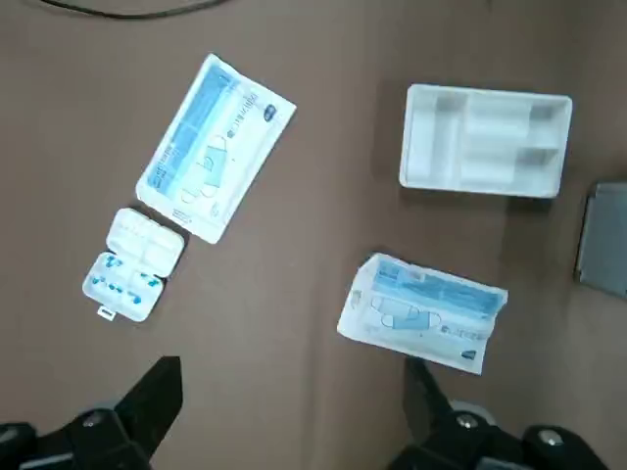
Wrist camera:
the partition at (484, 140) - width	14.8 centimeters
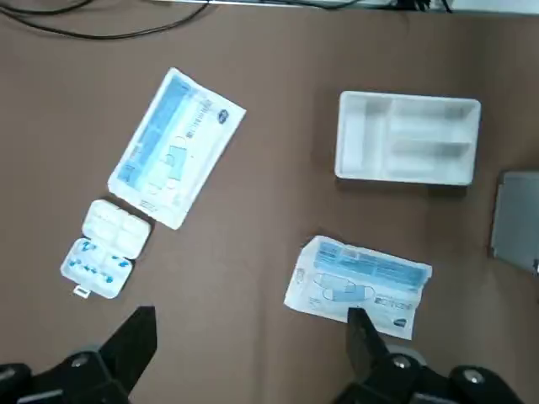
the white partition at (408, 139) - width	14.9 centimeters
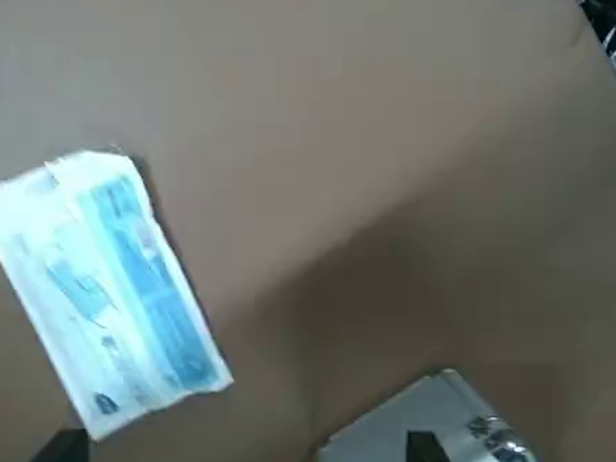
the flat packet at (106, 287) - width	14.5 centimeters
